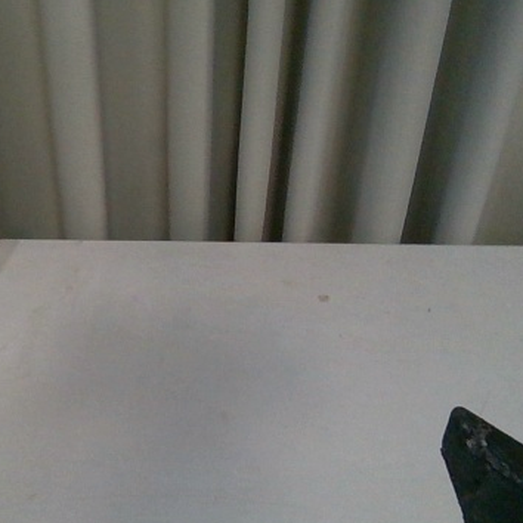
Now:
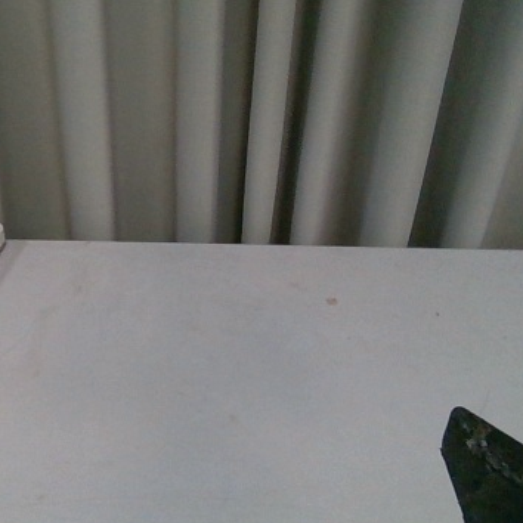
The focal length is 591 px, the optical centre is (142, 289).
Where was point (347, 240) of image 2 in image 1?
[340, 237]
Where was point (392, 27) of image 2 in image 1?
[382, 23]
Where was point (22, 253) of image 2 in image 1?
[14, 252]
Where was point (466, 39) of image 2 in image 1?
[456, 35]
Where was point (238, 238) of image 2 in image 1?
[231, 236]
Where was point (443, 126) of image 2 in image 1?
[435, 122]
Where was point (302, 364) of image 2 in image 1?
[294, 361]
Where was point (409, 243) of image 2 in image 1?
[402, 239]
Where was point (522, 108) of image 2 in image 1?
[512, 104]
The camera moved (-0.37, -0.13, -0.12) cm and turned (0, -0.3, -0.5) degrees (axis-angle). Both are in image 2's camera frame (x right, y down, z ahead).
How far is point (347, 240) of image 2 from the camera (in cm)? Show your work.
Match in image 1: (340, 237)
Lens distortion: small
With the camera's turn undone = (340, 237) rotated by (0, 0.3, 0.5) degrees = (344, 239)
Shift in x = 344 - 347 = -3 px, too small to triangulate
Estimated depth ~ 58.3 cm
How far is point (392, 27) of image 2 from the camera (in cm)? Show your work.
Match in image 1: (382, 23)
Lens distortion: small
With the camera's turn undone = (382, 23) rotated by (0, 0.3, 0.5) degrees = (388, 25)
Shift in x = 388 - 392 = -4 px, too small to triangulate
Estimated depth ~ 47.9 cm
